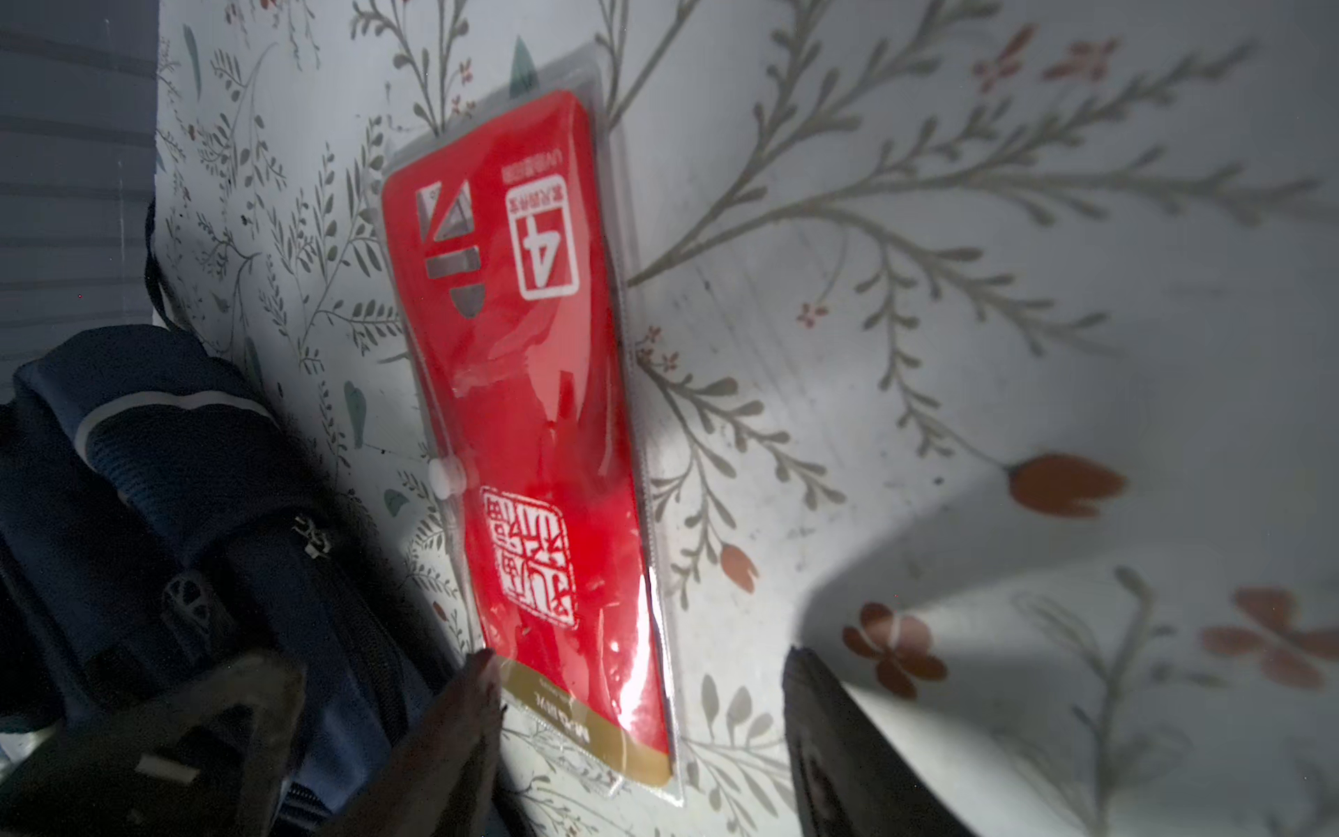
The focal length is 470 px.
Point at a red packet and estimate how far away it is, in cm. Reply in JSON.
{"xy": [490, 207], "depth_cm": 10.8}
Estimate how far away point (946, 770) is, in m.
0.09
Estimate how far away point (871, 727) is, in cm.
7.2
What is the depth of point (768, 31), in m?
0.07
